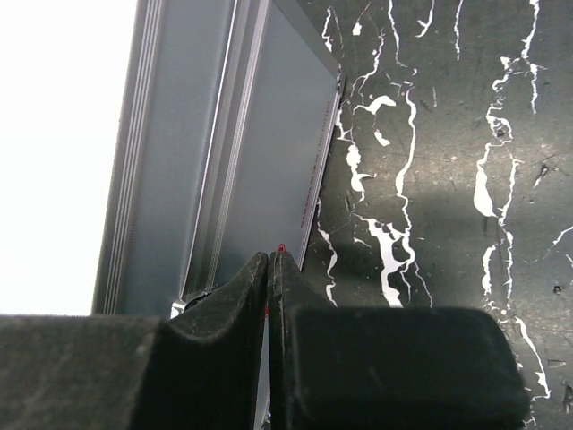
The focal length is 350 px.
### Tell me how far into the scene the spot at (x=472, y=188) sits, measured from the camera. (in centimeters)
Approx. 19.2 cm.

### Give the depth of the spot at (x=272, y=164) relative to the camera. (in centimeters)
Approx. 15.4 cm.

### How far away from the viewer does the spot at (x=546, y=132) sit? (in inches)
Approx. 7.0 in.

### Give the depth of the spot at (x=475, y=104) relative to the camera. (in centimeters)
Approx. 18.9 cm.

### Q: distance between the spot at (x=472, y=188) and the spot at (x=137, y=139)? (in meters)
Approx. 0.176 m.

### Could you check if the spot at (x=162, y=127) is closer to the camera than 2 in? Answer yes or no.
No.

